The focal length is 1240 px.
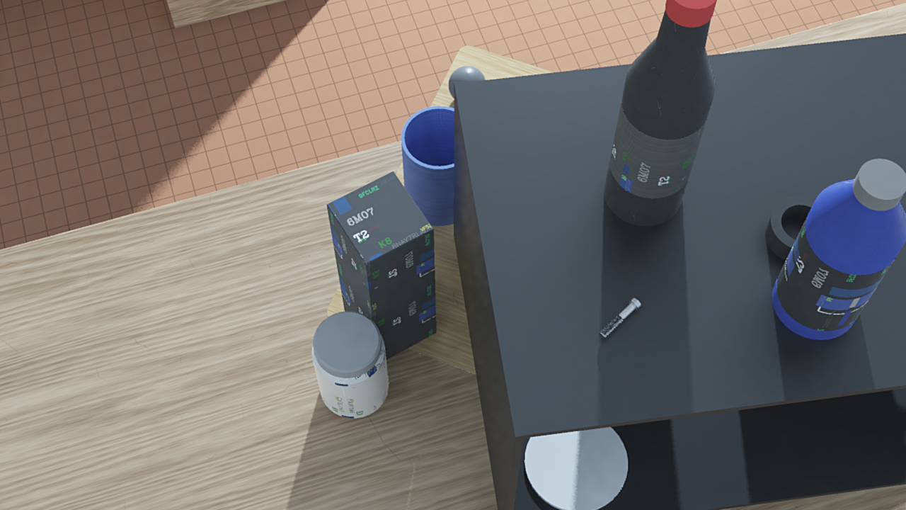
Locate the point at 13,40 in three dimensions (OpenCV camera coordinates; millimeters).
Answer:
(-789, -386, 2229)

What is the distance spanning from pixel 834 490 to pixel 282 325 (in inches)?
20.56

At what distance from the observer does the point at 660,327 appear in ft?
2.942

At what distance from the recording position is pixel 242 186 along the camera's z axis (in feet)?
4.091

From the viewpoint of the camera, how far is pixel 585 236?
93.4cm

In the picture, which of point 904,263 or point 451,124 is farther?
point 451,124

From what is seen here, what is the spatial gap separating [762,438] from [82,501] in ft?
1.984

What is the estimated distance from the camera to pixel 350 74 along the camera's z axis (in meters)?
2.192

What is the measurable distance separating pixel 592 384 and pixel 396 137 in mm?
1299

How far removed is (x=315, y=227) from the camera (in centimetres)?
122.4

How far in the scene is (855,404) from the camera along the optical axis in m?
1.126

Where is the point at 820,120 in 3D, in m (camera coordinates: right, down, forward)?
(0.292, -0.107, 0.986)

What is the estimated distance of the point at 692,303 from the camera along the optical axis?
90.6 cm

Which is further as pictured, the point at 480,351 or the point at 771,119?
the point at 480,351

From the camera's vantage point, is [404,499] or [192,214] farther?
[192,214]

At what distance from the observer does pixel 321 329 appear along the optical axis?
1055mm

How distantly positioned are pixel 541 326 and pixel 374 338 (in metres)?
0.203
